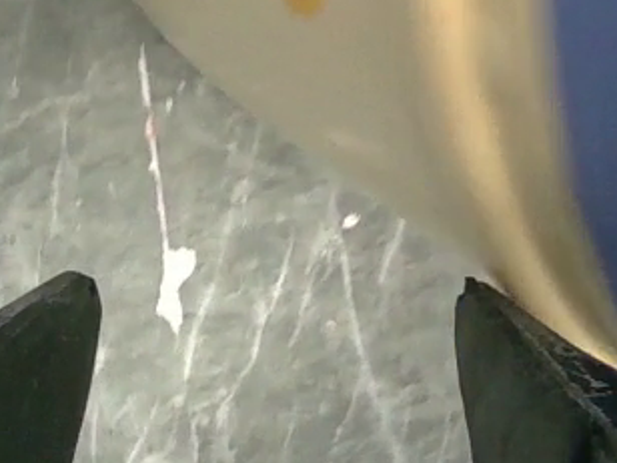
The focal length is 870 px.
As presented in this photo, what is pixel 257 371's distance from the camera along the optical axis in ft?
1.23

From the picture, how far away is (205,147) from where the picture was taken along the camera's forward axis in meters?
0.35

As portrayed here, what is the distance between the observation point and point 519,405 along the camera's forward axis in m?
0.10

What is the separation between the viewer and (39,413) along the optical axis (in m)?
0.12

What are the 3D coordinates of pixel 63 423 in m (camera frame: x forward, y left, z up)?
(0.129, 0.036, -0.028)

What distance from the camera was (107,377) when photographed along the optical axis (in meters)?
0.35

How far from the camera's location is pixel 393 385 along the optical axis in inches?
16.01

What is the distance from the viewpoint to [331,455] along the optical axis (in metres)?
0.40

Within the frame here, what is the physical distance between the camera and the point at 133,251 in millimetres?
343

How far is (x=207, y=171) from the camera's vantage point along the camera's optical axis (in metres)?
0.35
